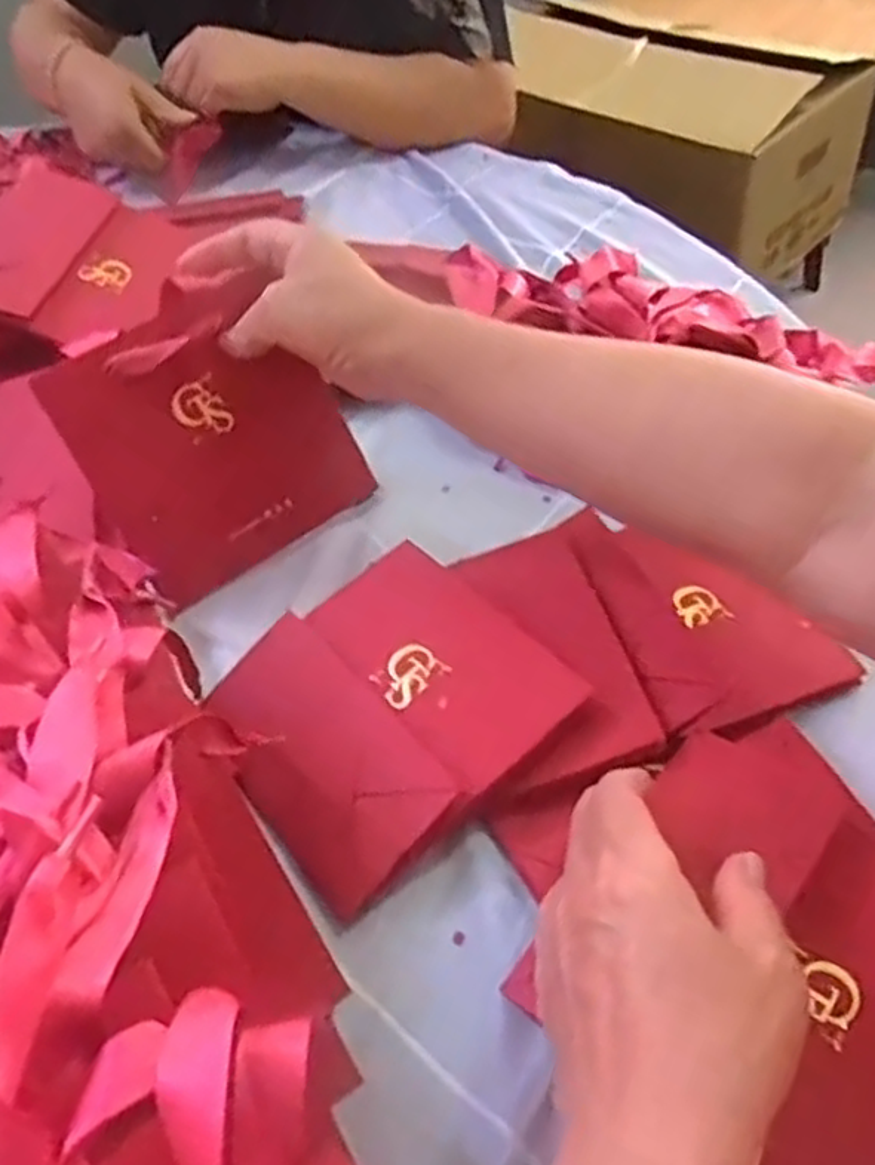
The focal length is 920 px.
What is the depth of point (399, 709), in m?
0.40
